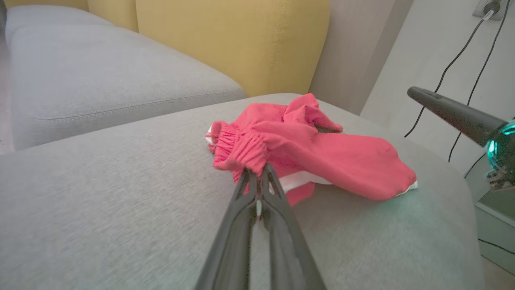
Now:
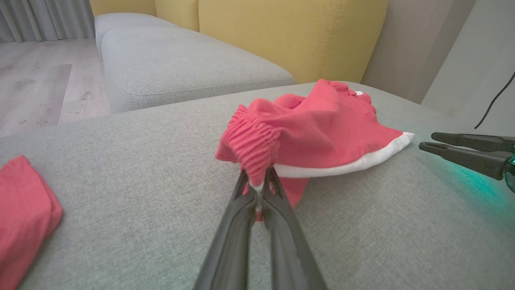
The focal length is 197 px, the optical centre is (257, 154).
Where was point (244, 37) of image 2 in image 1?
[188, 41]
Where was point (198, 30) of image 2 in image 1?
[136, 30]
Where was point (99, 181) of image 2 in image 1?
out of view
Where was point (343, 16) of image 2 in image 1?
[287, 27]
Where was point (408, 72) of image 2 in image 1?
[351, 82]
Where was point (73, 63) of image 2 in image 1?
out of view
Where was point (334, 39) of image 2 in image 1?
[280, 50]
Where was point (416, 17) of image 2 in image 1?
[356, 30]
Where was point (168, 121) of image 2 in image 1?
[61, 174]
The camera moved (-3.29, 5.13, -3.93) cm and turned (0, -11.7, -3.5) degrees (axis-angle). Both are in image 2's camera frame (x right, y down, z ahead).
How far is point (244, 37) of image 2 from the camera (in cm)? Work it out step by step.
In image 1: (188, 41)
Lens distortion: small
Corrected for the turn = (188, 41) rotated by (0, 11.7, 3.5) degrees = (237, 43)
Disparity in x = 237 - 244 = -7 px, too small to triangulate
Depth: about 94.4 cm
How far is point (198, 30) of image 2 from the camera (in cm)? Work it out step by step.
In image 1: (136, 30)
Lens distortion: small
Corrected for the turn = (136, 30) rotated by (0, 11.7, 3.5) degrees = (193, 36)
Disparity in y = 36 - 30 = 6 px, too small to triangulate
Depth: about 137.4 cm
